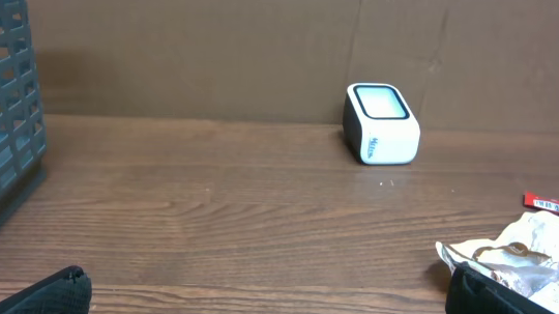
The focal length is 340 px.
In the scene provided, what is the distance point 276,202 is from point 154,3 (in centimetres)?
39.9

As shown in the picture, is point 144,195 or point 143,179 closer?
point 144,195

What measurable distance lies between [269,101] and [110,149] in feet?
0.95

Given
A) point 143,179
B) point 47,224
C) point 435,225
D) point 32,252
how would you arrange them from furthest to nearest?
point 143,179 → point 435,225 → point 47,224 → point 32,252

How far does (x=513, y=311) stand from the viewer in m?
0.07

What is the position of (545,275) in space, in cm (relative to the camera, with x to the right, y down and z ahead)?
(23.9, 10.6, 30.8)

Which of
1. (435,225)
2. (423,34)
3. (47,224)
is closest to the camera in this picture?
(47,224)

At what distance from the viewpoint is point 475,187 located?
48.4 cm

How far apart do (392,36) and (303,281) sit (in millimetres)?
454

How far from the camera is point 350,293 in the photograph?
0.998 feet

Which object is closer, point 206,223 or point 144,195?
point 206,223

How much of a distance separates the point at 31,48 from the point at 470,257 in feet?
1.69

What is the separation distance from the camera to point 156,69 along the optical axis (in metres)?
0.61

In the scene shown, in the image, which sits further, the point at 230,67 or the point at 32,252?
the point at 230,67

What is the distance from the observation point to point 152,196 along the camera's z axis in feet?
1.34

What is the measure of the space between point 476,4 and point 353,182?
0.37m

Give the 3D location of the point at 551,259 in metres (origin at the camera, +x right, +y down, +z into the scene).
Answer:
(0.263, 0.100, 0.333)

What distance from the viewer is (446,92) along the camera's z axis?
2.085ft

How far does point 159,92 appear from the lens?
62.8cm

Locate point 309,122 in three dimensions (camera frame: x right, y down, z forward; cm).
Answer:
(5.6, -6.5, 65.3)

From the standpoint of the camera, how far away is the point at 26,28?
348 millimetres

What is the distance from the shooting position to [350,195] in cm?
44.4

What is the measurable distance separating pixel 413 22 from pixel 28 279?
631mm
